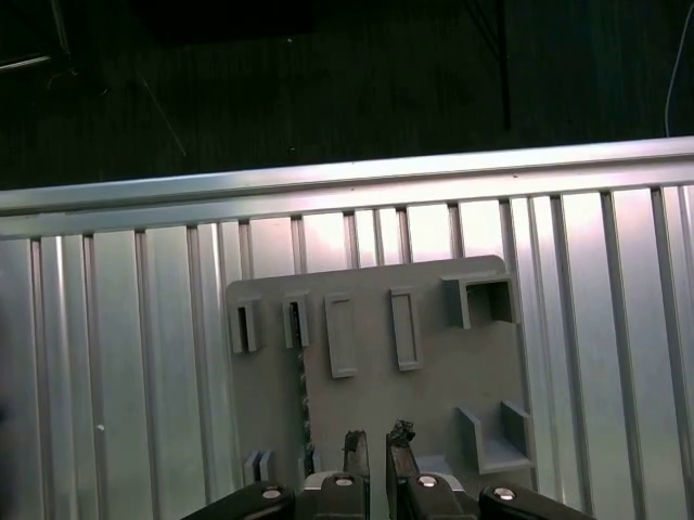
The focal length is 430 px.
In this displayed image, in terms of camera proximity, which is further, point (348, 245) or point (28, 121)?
point (28, 121)

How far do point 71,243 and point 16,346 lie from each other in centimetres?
8.6

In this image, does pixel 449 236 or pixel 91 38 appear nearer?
pixel 449 236

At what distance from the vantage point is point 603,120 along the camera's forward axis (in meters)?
1.146

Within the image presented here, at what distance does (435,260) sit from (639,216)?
164mm

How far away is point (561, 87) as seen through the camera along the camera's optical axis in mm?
1147

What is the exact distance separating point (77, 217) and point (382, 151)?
890 millimetres

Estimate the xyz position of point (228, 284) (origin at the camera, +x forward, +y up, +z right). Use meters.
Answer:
(0.321, -0.014, -0.088)

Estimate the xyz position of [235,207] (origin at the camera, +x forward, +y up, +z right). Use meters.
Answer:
(0.324, 0.044, -0.083)

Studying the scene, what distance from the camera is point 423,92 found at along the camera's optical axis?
3.708ft

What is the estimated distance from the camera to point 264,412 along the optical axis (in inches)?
12.27

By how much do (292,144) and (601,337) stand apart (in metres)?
0.935

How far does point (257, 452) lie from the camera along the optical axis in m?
0.307

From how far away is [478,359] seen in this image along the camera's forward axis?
1.037ft

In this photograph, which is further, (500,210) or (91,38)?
(91,38)

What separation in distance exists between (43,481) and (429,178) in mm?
366

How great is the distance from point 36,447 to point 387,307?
280 mm

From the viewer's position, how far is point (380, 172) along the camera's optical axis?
1.069 feet

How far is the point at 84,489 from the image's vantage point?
1.033ft

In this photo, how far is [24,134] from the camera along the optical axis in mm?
1105

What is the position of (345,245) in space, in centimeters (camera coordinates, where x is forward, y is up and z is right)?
(32.5, 1.5, 0.0)
